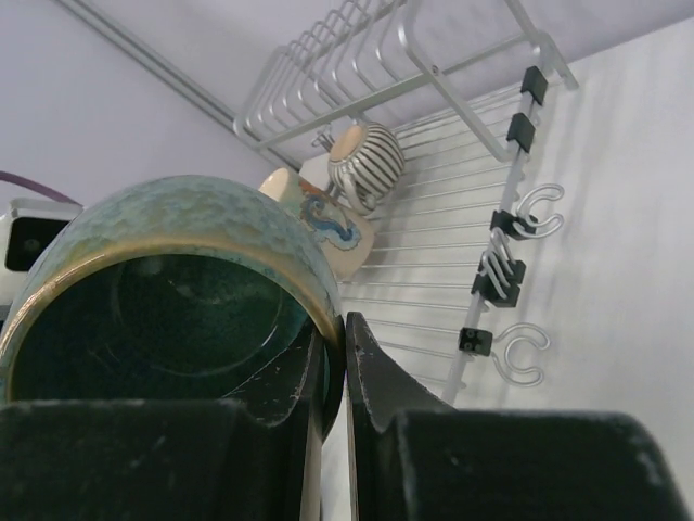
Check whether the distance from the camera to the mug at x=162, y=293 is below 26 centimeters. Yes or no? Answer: yes
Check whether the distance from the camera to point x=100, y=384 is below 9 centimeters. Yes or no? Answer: no
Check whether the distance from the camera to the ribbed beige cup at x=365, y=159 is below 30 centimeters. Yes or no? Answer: no
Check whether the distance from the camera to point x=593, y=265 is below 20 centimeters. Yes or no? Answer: no
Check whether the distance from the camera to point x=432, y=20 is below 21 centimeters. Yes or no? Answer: no
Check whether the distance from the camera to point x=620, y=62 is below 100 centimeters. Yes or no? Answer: yes
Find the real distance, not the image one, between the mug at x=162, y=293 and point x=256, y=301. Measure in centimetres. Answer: I get 3.6 centimeters.
